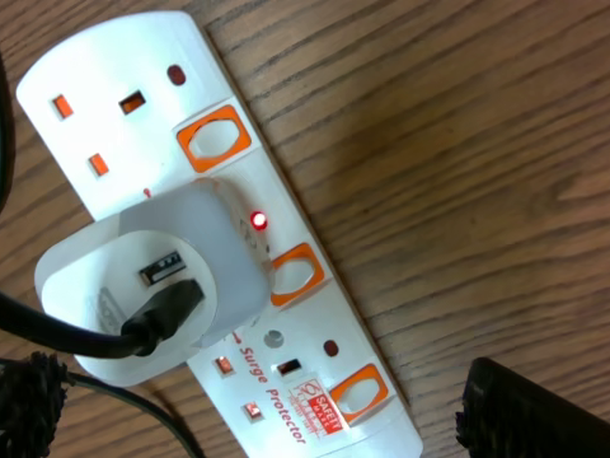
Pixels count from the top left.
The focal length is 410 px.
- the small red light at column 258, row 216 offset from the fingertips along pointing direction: 60 millimetres.
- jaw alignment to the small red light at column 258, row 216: 3 millimetres left, 15 millimetres up.
